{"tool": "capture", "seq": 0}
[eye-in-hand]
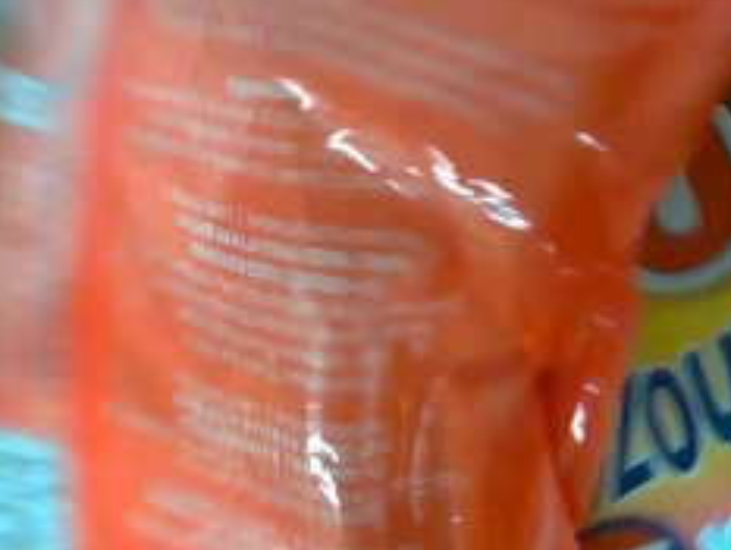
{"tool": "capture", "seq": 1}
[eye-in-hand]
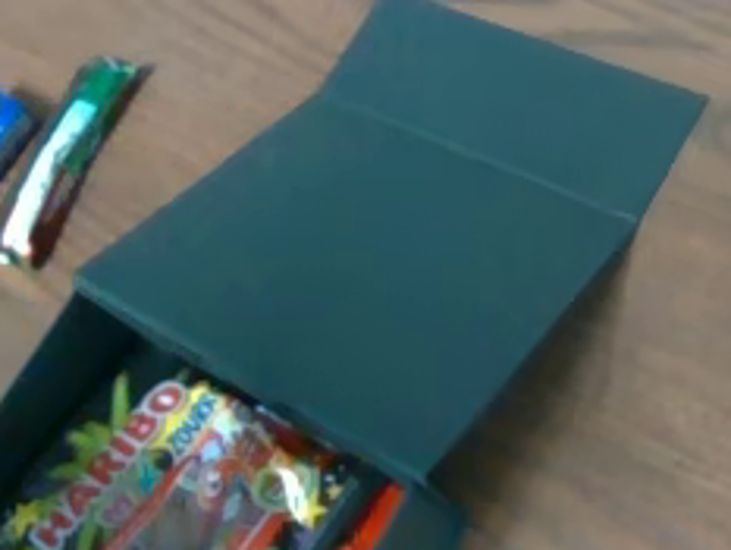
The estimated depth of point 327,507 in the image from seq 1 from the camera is 0.427 m.
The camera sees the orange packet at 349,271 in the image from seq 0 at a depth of 0.127 m.
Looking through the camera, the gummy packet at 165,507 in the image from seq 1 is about 0.452 m away.
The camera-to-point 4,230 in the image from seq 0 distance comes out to 0.169 m.
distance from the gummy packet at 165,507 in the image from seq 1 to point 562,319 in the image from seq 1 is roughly 0.196 m
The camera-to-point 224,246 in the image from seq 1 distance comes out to 0.494 m.
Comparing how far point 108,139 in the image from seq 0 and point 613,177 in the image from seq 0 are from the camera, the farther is point 108,139 in the image from seq 0.
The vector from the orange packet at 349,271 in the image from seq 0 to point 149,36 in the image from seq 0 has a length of 0.045 m.
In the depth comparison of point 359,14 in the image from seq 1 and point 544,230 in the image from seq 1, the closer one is point 544,230 in the image from seq 1.
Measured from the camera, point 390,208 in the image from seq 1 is 0.509 m away.
